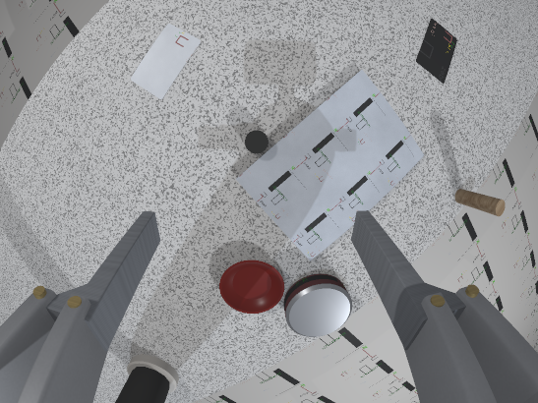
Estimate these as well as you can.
**How far am I from the book located at (332, 166), measured at the fingertips (centimetres)? Answer in JSON.**
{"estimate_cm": 19.9}

**Please tell me if, in the camera image, the end effector must shift up or down to be aimed at the bowl located at (252, 286). Answer in JSON.**
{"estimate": "down"}

**Is the card located at (165, 60) beyond where the jaws end up after a 9 centimeters advance along their pointing direction? Answer in JSON.**
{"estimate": true}

